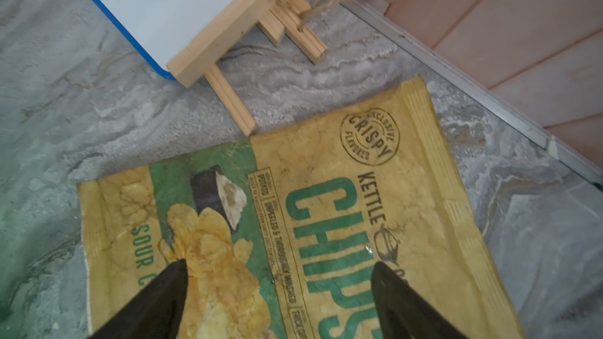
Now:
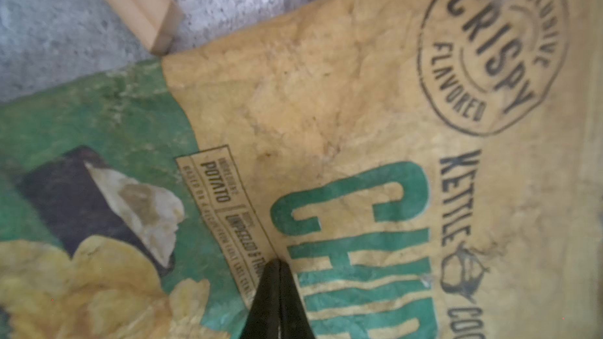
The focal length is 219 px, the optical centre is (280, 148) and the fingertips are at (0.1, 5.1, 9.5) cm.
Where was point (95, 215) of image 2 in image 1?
[211, 197]
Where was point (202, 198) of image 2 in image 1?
[255, 194]
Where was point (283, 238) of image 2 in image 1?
[291, 221]
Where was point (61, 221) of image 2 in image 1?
[199, 197]
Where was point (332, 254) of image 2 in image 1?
[317, 233]
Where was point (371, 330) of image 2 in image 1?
[343, 288]
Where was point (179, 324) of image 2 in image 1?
[236, 262]
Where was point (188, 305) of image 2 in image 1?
[242, 252]
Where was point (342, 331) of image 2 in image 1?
[326, 289]
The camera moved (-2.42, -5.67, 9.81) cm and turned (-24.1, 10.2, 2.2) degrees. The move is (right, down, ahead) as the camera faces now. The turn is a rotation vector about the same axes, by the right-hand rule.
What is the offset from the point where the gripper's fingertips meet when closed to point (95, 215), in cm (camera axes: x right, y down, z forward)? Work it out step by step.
Same point in image 1: (211, 197)
Lens distortion: small
Without the rotation = (211, 197) rotated by (24.1, -10.2, -2.2) degrees = (166, 107)
Parallax in y = 107 - 215 = -108 px
Pixels from centre = 107 - 148 = -41 px
Depth = (focal length * move down - pixels from centre * move ahead) / parallax = (219 * (-5.67) - (-41) * 9.81) / (-108) = (-1241.73 - (-402.21)) / (-108) = -839.52 / (-108) = 7.8 cm
Right of the camera: about -6.5 cm
Down from the camera: about 2.2 cm
Offset = (right, down, depth) - fingertips = (-6.5, 2.2, 7.8) - (0.1, 5.1, 9.5) = (-6.6, -2.9, -1.7) cm
Between the fingers? no
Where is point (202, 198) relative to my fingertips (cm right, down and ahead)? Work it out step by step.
Same point in image 1: (255, 194)
Lens distortion: small
Without the rotation = (255, 194) rotated by (24.1, -10.2, -2.2) degrees = (214, 102)
Parallax in y = 102 - 198 = -96 px
Pixels from centre = 102 - 148 = -46 px
Depth = (focal length * move down - pixels from centre * move ahead) / parallax = (219 * (-5.67) - (-46) * 9.81) / (-96) = (-1241.73 - (-451.26)) / (-96) = -790.47 / (-96) = 8.2 cm
Right of the camera = (x - centre x) * depth / focal length = (202 - 280) * 8.2 / 219 = -2.9 cm
Down from the camera = (y - centre y) * depth / focal length = (198 - 148) * 8.2 / 219 = 1.9 cm
Offset = (right, down, depth) - fingertips = (-2.9, 1.9, 8.2) - (0.1, 5.1, 9.5) = (-3.0, -3.2, -1.3) cm
Between the fingers? no
